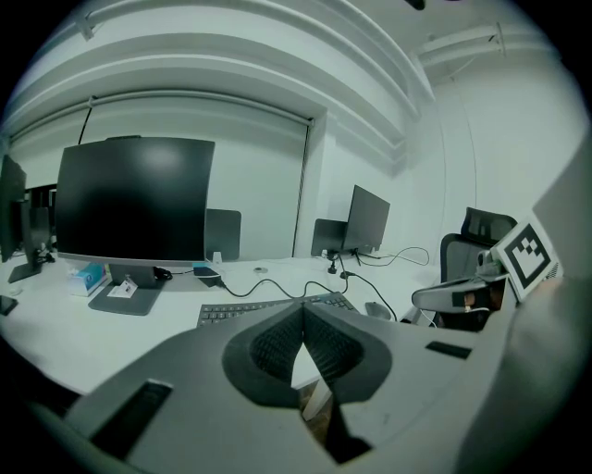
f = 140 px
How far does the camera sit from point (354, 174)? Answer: 101.3 centimetres
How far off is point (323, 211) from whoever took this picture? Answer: 88.6 centimetres
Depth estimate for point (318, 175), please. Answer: 84.9 centimetres
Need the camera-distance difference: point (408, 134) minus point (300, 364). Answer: 86.4 centimetres
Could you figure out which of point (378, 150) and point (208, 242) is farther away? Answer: point (378, 150)
